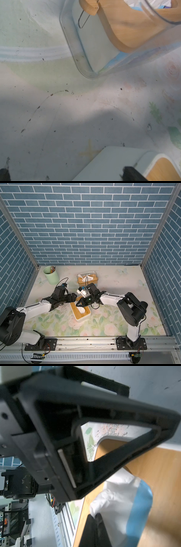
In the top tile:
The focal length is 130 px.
Q1. What is the distance between the camera and the surface at (118, 13)? Give it in inches. Digits only.
A1. 5.3

Q2. Need depth of the surface at (103, 74) from the camera. Give it in inches. Digits only.
A2. 8.1

Q3. Guess how far the surface at (83, 119) is from the lens. Give it in inches. Digits only.
A3. 6.7

Q4. Of the two, the surface at (66, 134) and the surface at (168, 25), which one is farther back?
A4. surface at (66, 134)

Q5. Which one is closer to the lens, the surface at (87, 136) or the surface at (109, 88), in this image?
A5. surface at (87, 136)

Q6. How far is the surface at (83, 119) from the surface at (109, 88)? Give it in inches. Digits only.
A6. 2.5

